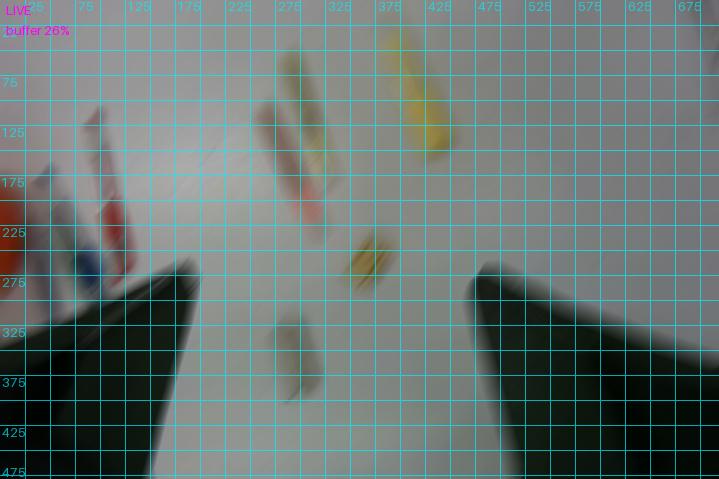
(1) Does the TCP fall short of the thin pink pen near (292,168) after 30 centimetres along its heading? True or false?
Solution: false
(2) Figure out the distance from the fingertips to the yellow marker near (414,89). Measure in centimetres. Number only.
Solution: 25.6
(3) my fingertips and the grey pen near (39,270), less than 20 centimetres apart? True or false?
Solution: false
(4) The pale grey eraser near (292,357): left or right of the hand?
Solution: left
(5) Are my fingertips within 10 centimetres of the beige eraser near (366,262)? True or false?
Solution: false
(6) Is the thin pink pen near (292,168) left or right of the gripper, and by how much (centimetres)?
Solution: left 3.1
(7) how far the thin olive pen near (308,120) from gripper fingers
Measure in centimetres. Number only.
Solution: 25.3
